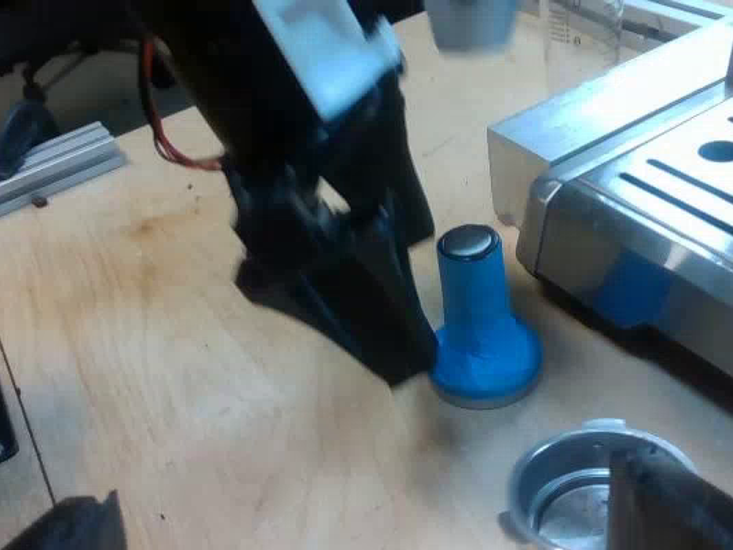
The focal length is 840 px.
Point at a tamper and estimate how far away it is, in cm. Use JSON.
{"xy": [484, 323], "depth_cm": 33.8}
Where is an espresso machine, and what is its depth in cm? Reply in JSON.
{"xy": [670, 193], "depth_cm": 34.6}
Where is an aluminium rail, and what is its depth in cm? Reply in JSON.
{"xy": [65, 161], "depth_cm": 57.2}
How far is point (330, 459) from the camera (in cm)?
34.9
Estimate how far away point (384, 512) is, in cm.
32.4
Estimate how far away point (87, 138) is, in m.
0.59
